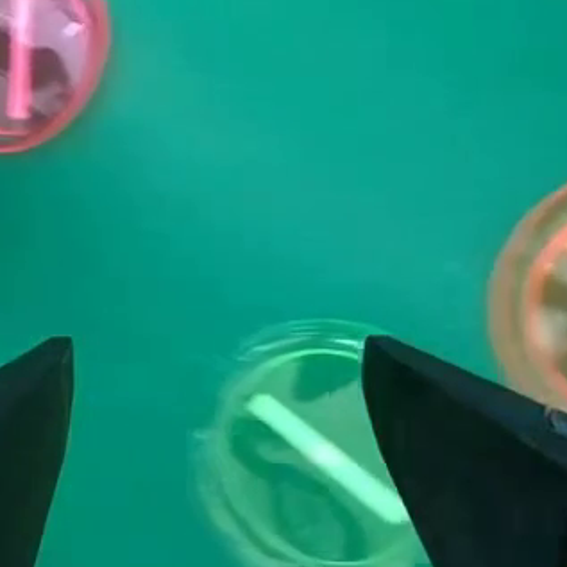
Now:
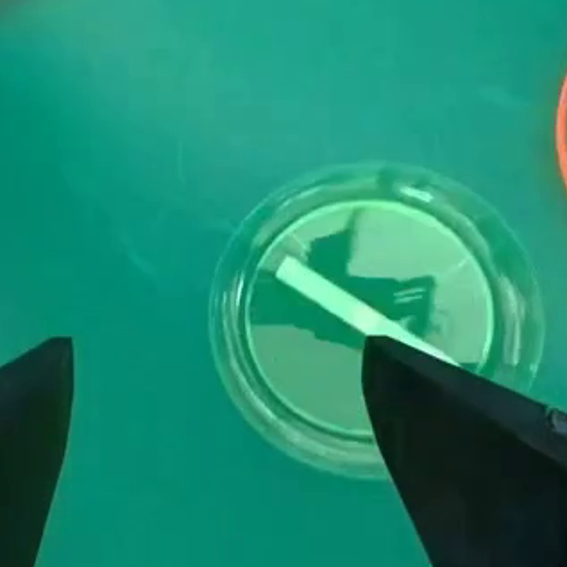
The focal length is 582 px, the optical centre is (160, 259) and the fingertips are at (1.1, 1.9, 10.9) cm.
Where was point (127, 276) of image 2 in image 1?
[128, 393]
